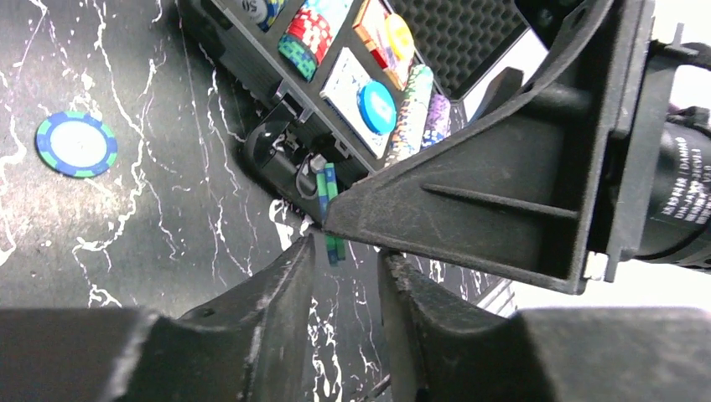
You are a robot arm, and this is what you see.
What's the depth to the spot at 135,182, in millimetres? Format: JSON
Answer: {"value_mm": 236}
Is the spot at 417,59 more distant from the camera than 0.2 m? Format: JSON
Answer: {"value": true}
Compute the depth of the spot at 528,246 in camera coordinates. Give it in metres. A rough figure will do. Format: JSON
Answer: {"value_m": 0.12}
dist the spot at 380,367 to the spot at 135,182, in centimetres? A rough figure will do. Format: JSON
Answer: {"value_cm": 31}
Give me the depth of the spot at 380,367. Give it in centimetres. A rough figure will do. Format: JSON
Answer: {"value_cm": 40}
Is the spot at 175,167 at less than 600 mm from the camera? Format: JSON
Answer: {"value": true}
